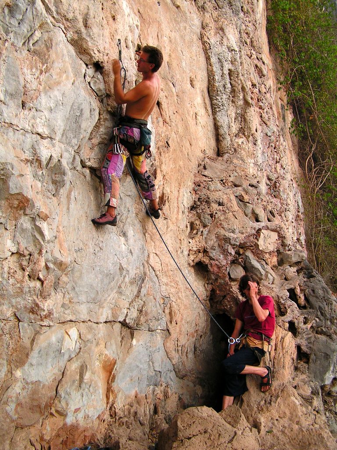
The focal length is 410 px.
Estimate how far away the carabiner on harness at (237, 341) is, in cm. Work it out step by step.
Edges: (243, 333), (228, 352)
True span: about 27.1 cm
Apparent span = sqrt((243 - 228)^2 + (352 - 333)^2) = 24 px
Depth = focal length * true span / apparent span = 410 * 27.1 / 24 = 463.0 cm
